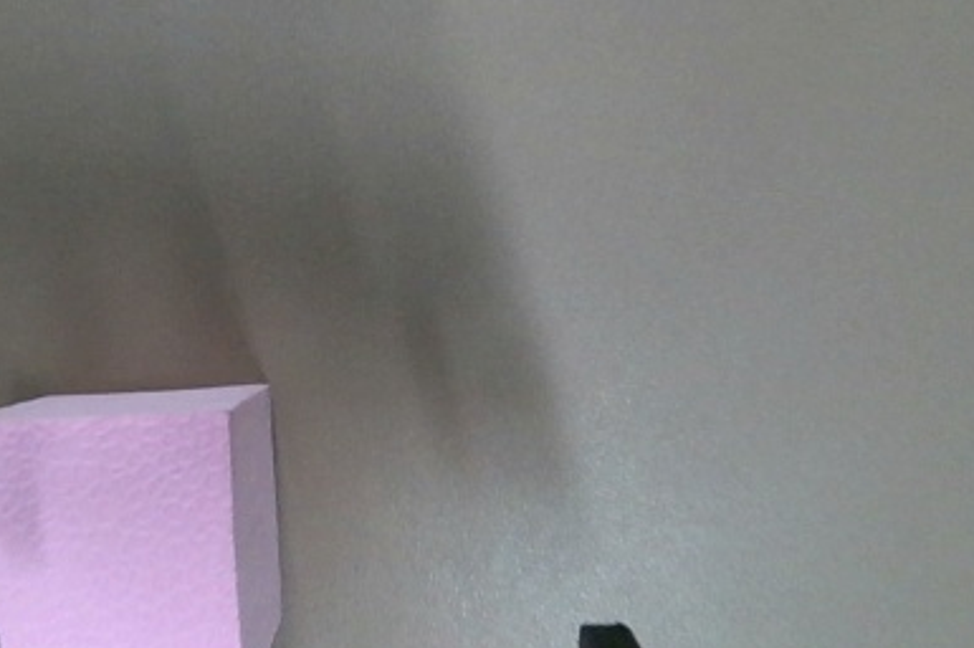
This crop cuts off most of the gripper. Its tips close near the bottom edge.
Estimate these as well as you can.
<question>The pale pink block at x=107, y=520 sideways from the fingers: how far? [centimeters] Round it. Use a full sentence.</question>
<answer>The left/right gap between the gripper fingers and the pale pink block at x=107, y=520 measures 4 cm left.</answer>
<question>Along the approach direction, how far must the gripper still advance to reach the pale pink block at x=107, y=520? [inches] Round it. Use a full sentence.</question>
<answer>For the fingertips to be even with the pale pink block at x=107, y=520, the arm must advance 1 in.</answer>
